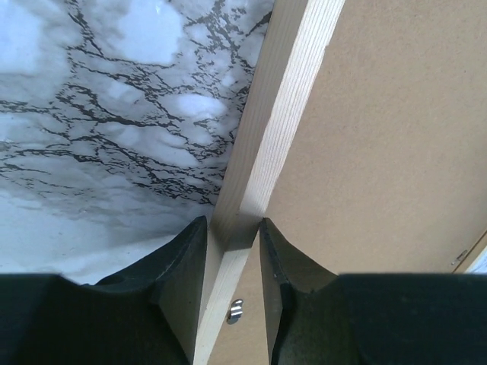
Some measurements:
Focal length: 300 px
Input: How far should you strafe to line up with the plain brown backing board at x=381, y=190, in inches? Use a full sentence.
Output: Seen from the wrist camera, the plain brown backing board at x=381, y=190 is offset from the fingertips by 3.7 in right.
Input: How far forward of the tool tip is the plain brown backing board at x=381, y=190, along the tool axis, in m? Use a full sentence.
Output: Projected onto the approach axis, the distance from the fingertips to the plain brown backing board at x=381, y=190 comes to 0.040 m.
